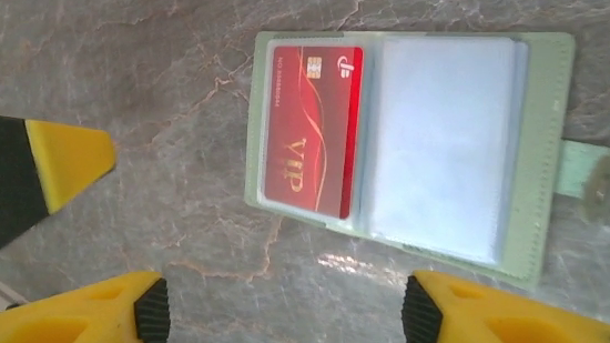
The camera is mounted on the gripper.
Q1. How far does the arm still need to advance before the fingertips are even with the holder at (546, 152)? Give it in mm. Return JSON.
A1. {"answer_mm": 80}

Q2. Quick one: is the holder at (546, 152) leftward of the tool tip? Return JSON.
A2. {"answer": false}

